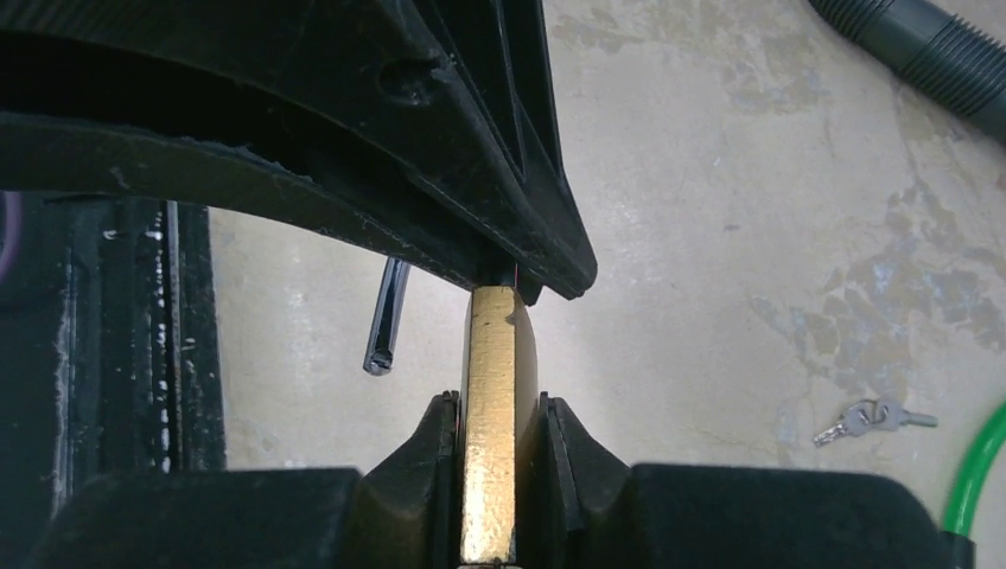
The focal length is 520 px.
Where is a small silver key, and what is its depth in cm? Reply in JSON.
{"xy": [892, 415], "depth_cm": 32.9}
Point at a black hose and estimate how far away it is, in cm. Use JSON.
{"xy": [941, 53], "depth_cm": 36.7}
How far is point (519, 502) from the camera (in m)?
0.084
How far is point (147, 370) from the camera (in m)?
0.344
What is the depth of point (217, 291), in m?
0.362
